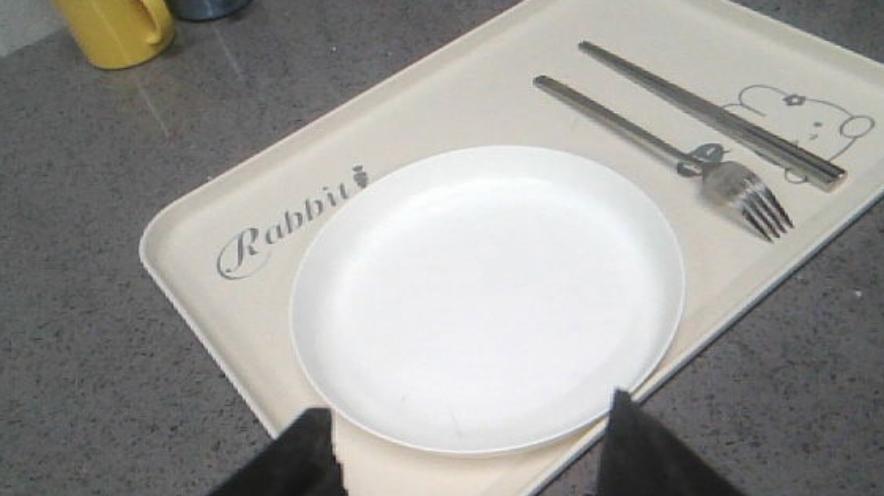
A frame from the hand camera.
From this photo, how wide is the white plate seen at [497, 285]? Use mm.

~182 mm

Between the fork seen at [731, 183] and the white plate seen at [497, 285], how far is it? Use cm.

~12.6 cm

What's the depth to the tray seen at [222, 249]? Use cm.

~42.3 cm

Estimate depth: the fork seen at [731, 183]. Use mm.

~382 mm

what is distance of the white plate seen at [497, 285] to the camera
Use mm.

~377 mm

